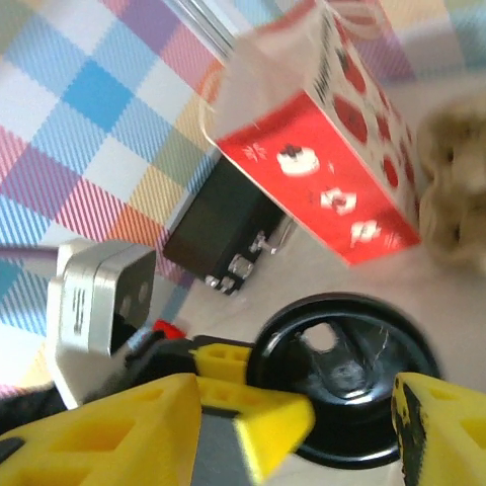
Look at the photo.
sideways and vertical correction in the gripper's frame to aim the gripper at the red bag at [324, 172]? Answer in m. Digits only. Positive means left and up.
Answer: -0.033, -0.040
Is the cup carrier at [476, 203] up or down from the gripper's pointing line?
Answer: down
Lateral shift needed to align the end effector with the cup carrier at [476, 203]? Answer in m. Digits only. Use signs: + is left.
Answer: -0.202
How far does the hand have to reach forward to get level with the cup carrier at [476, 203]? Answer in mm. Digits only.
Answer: 343
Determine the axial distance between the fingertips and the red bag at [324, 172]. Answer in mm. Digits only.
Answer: 326
